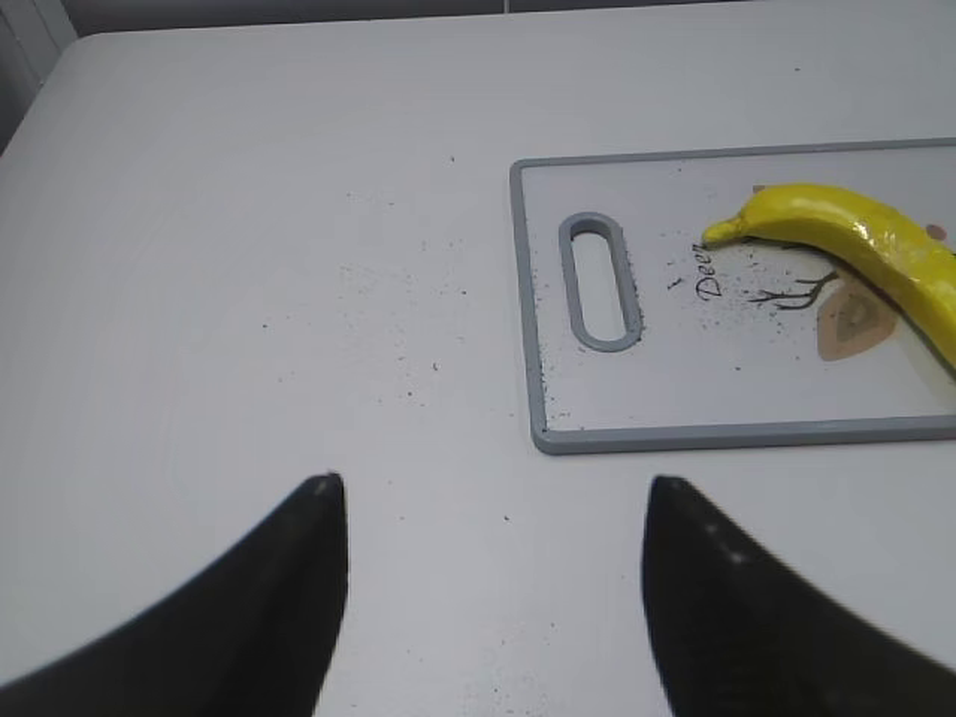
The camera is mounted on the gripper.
(1) Would it be wrong to say the gripper is to the left of the banana in the wrist camera image?
Solution: no
(2) The board seen at (752,342) would fall on which page of a book spread, left or right, if the image is printed as-is?
Solution: right
(3) Which half of the photo would you search to find the board seen at (752,342), right or left?
Solution: right
(4) Suppose the banana gets nudged to the left in the picture; would it end up more centred?
Solution: yes
